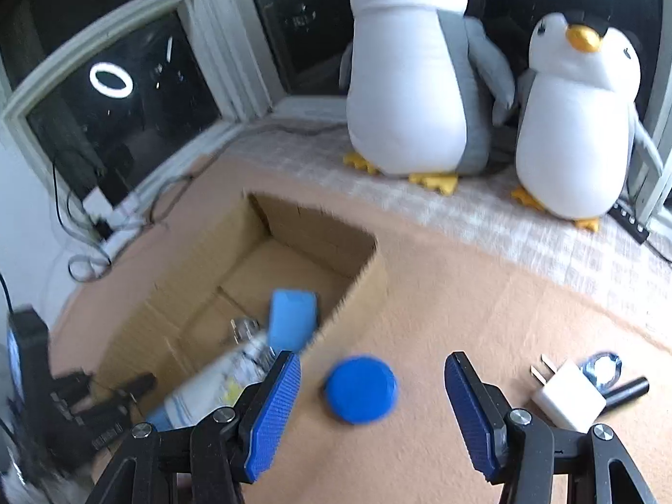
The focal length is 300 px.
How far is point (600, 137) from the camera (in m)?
0.17
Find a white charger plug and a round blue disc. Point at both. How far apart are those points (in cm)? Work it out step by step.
White charger plug: at (567, 399), depth ~ 15.6 cm
Round blue disc: at (360, 390), depth ~ 19.8 cm
Gap across the image ~ 13.8 cm
Depth gap = 19.8 - 15.6 = 4.2 cm
Total distance = sqrt(gap across the image**2 + depth gap**2) = sqrt(13.8**2 + 4.2**2) = 14.4 cm
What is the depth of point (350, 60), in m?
0.29
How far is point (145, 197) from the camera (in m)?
0.44
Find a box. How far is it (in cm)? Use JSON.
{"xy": [268, 243], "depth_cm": 30.4}
